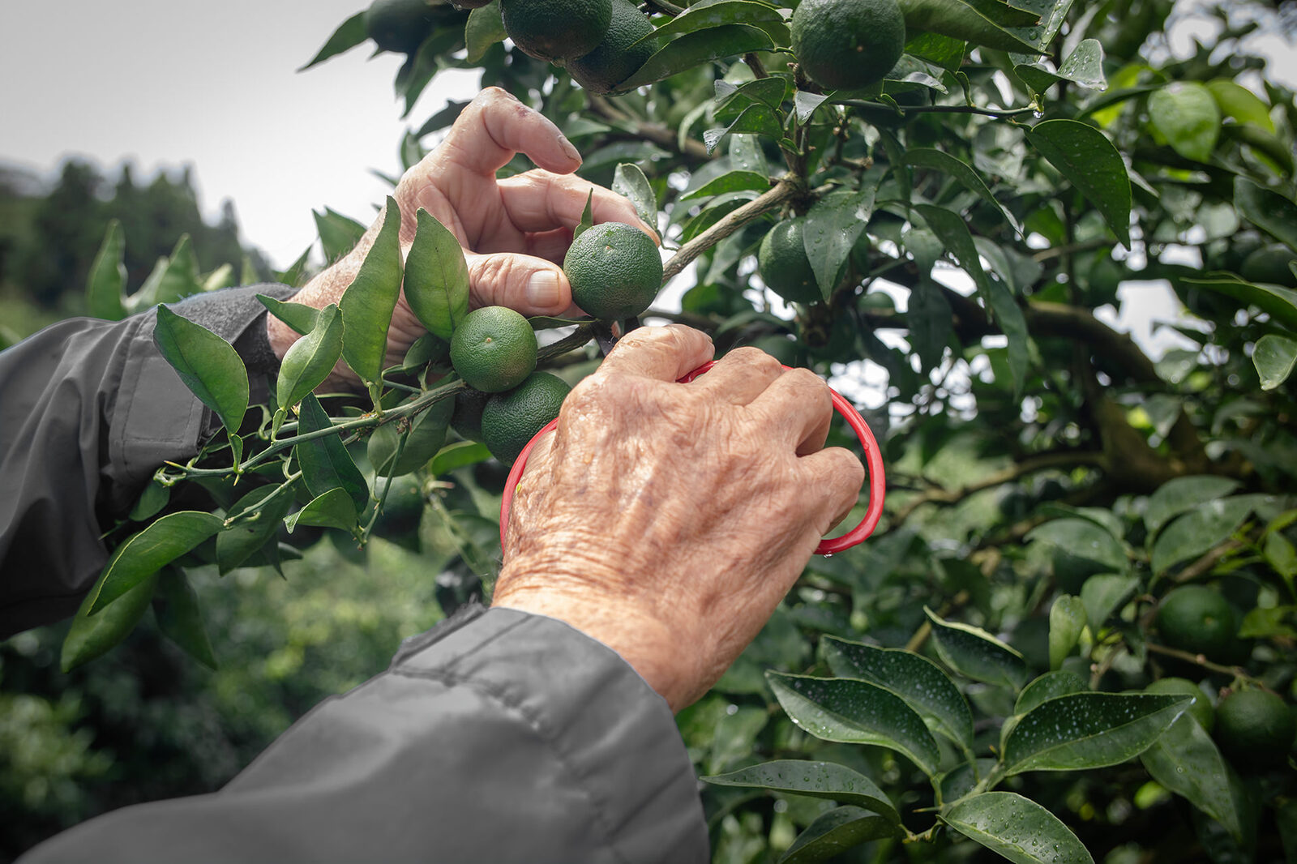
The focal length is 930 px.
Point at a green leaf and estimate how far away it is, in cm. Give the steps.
Pixel: (811, 782)
Opposite edges: (702, 777), (888, 798)
Size in the image = √((888 - 702)² + (798 - 777)²) = 187 px
True size ≈ 7.9 cm
Distance from the camera = focal length · true size / size in the image = 930 · 7.9 / 187 = 39.3 cm
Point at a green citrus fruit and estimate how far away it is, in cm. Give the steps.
Pixel: (614, 270)
Opposite edges: (596, 226), (631, 315)
Size in the image = √((631 - 596)² + (315 - 226)²) = 96 px
True size ≈ 4.0 cm
Distance from the camera = focal length · true size / size in the image = 930 · 4.0 / 96 = 38.8 cm
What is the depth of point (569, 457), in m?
0.358
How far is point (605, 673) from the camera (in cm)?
30.8
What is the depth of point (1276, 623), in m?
0.525
